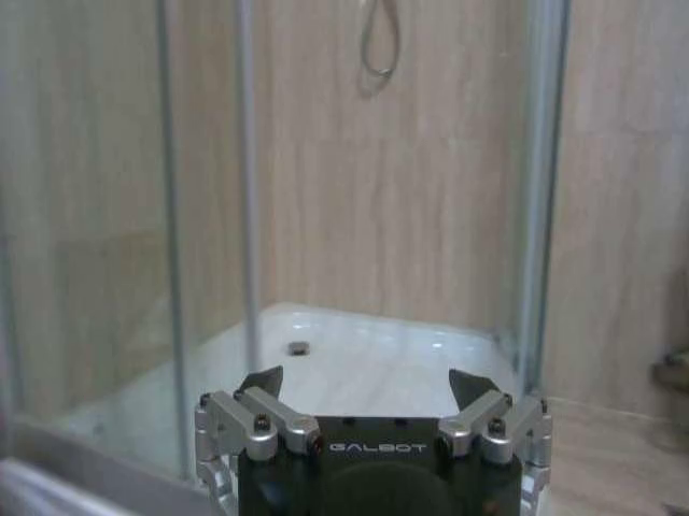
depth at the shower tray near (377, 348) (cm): 115.9
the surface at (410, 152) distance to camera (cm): 115.3
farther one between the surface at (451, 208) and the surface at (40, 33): surface at (451, 208)
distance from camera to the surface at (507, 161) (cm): 106.2
